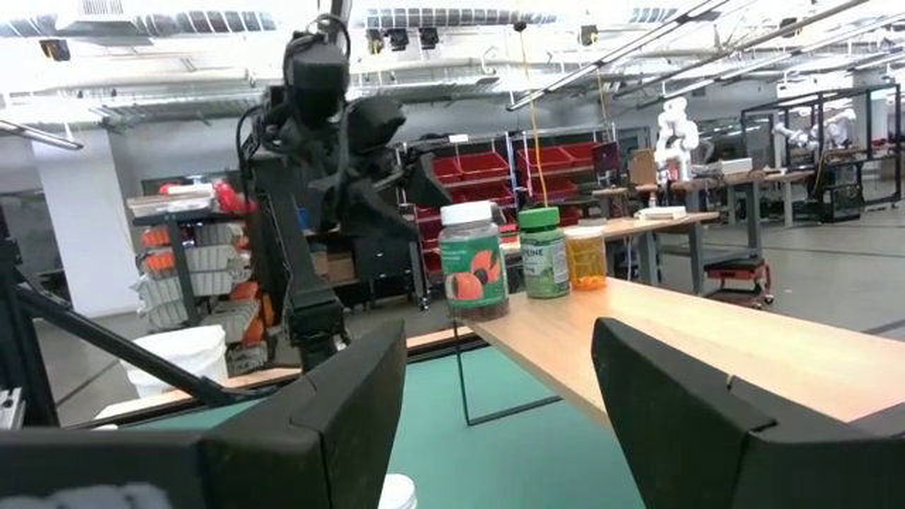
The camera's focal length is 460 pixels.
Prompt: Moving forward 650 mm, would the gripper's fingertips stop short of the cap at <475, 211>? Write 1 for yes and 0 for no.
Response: 0

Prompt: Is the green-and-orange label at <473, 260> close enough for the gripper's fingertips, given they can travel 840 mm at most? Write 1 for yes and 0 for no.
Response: 1

